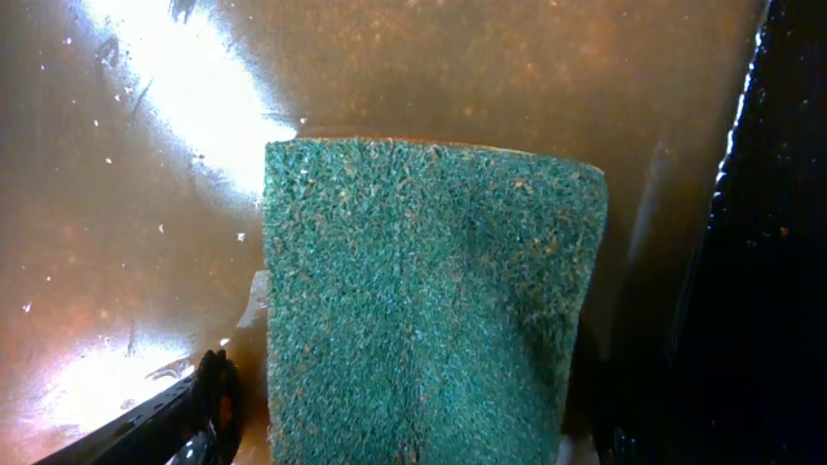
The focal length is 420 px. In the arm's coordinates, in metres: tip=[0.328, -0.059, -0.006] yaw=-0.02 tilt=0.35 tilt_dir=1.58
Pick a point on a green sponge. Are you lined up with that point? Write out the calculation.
Green sponge: pixel (427, 297)
Where the gripper would land: (411, 382)
Error right in the picture ≈ 0.004 m
Error up in the picture ≈ 0.024 m
Picture right, in the arm's axes = (cos(yaw), sin(yaw)) = (cos(-0.02), sin(-0.02)) = (1.000, -0.020)
Picture up, in the arm's axes = (-sin(yaw), cos(yaw)) = (0.020, 1.000)
Move = error right × picture right + error up × picture up = 0.004 × (1.000, -0.020) + 0.024 × (0.020, 1.000) = (0.004, 0.024) m
New position = tip + move = (0.328, -0.059) + (0.004, 0.024) = (0.332, -0.035) m
Distance to move = √(0.004² + 0.024²) = 0.024 m
Lined up (within 0.02 m)? 0.024 ≥ 0.02, so no
